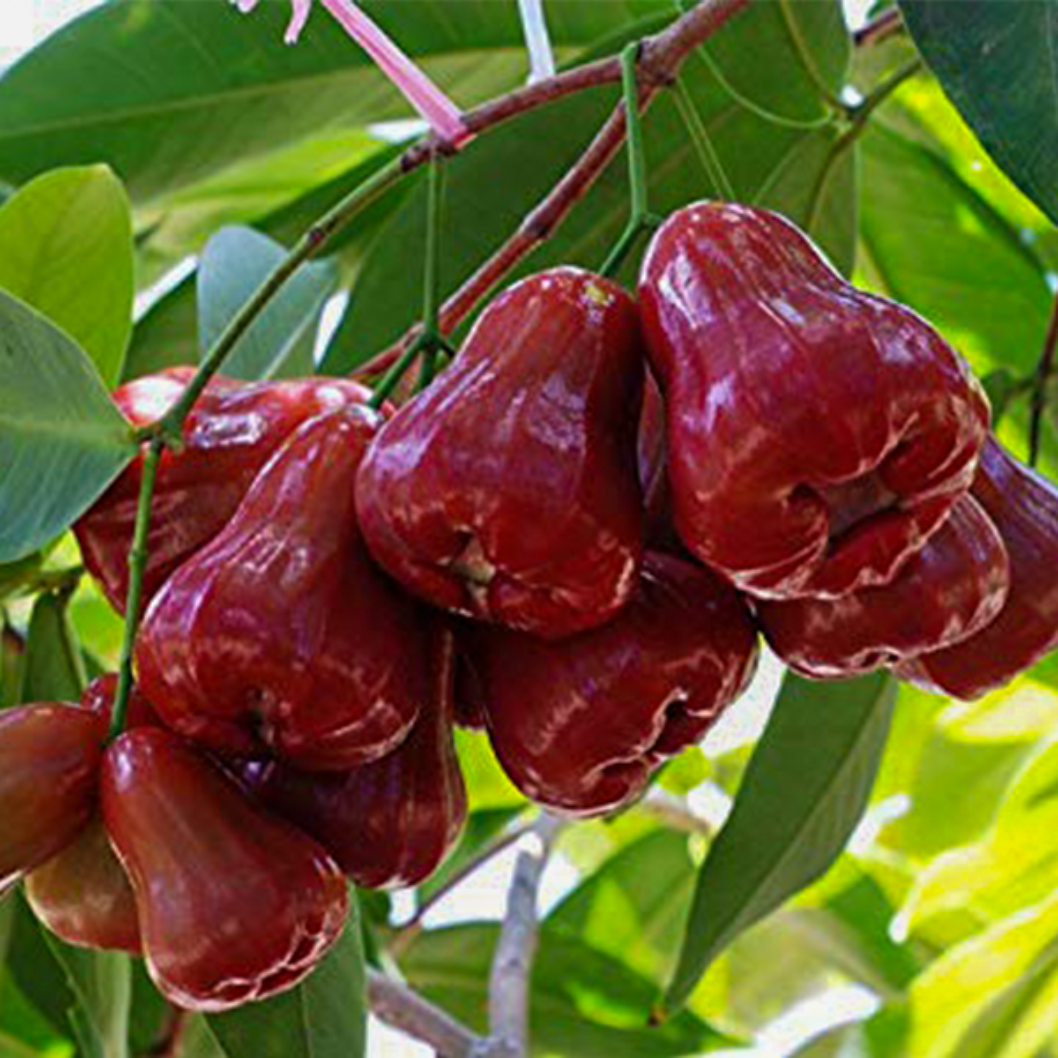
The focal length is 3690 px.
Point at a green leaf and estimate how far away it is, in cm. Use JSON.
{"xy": [789, 812], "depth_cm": 81.7}
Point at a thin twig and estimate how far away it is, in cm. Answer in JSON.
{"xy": [519, 946], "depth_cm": 91.6}
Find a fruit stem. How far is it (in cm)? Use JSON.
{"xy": [136, 579], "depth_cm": 63.3}
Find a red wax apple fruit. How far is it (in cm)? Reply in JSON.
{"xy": [799, 408], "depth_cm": 57.0}
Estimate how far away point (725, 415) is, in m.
0.573
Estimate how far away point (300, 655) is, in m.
0.595
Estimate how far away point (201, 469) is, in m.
0.654
